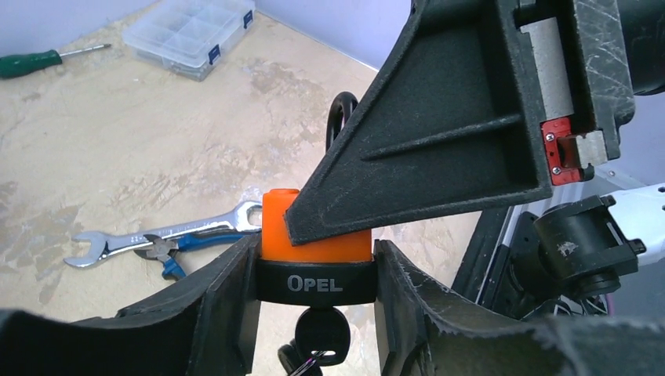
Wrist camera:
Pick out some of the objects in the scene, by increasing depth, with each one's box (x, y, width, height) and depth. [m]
- blue pliers: [134, 233, 110, 48], 0.372 m
- green screwdriver: [0, 44, 111, 34], 0.484 m
- clear plastic organizer box: [122, 0, 133, 81], 0.536 m

